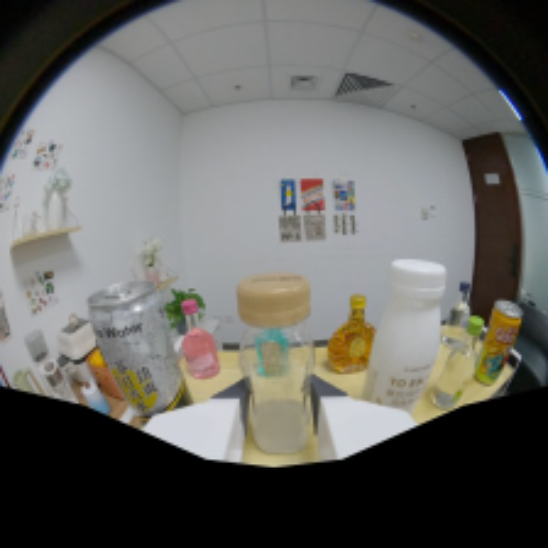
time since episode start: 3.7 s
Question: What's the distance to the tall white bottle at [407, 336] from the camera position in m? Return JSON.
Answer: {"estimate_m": 0.11}

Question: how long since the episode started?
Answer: It's been 3.7 s since the episode started.

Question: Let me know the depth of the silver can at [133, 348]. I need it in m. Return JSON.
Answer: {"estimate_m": 0.10}

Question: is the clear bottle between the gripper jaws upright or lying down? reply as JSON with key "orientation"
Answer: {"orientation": "upright"}

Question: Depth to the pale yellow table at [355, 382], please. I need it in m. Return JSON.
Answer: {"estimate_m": 0.21}

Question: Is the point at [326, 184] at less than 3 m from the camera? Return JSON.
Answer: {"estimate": true}

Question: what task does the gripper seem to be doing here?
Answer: It looks like it's picking up or holding the clear bottle with the tan lid.

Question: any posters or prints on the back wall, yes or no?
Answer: Yes, there are several prints on the back wall.

